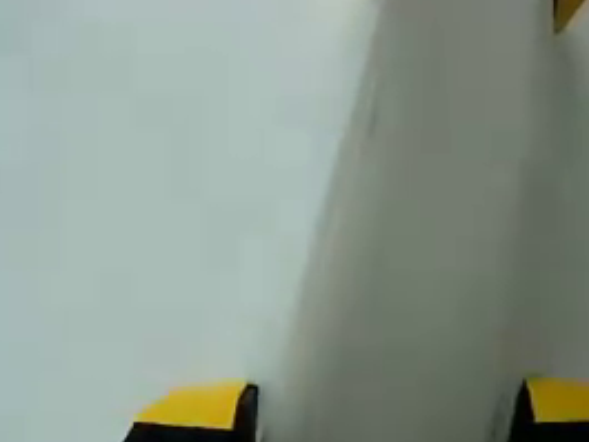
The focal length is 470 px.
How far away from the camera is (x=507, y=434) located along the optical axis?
88 millimetres

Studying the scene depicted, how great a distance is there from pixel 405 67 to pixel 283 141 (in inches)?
2.03

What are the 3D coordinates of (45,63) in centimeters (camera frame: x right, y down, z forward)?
(-12.4, -6.9, 19.5)

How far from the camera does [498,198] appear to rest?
4.11 inches

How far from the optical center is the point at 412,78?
0.384ft

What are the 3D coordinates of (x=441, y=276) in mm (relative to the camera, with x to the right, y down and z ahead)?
(32, 13, 100)

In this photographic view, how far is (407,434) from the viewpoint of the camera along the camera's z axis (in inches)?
3.55

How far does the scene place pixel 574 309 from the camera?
120 mm

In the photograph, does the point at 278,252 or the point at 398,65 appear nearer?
the point at 398,65

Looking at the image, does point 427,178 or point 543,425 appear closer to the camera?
point 543,425

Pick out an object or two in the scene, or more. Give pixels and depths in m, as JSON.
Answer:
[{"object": "white table", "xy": [85, 76], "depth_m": 0.185}]

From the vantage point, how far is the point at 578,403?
0.081m

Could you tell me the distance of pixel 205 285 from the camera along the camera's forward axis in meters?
0.145

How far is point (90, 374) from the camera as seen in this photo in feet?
0.470

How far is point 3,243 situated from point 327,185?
0.135 meters

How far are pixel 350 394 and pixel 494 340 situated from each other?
34mm

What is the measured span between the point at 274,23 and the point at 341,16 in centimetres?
2.6
